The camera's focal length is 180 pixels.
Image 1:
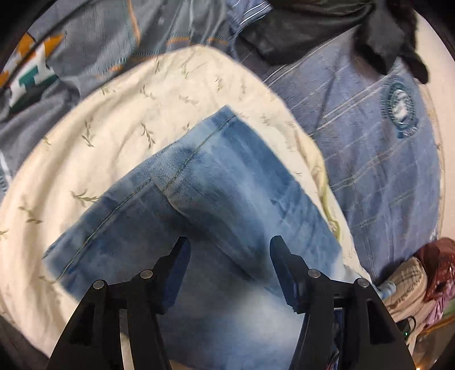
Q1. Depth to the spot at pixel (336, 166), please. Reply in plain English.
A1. 10.5 in from the camera.

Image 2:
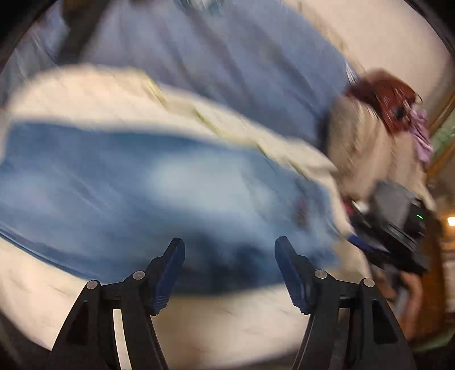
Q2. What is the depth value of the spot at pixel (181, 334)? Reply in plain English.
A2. About 5.8 in from the camera.

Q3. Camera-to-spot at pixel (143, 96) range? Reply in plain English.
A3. Approximately 12.2 in.

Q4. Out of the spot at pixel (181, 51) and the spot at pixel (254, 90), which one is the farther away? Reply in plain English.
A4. The spot at pixel (254, 90) is the more distant one.

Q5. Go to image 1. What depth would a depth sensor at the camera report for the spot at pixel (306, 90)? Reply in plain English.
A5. It's roughly 9.1 in from the lens.

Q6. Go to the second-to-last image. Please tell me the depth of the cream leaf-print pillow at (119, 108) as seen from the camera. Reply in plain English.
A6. It's roughly 5.3 in from the lens.

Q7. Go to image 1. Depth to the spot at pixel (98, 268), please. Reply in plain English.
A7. Somewhere near 3.1 in.

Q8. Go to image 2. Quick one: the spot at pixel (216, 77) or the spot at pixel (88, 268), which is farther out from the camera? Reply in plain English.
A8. The spot at pixel (216, 77) is further away.

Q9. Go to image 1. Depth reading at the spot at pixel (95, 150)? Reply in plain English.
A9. 4.4 in, roughly.

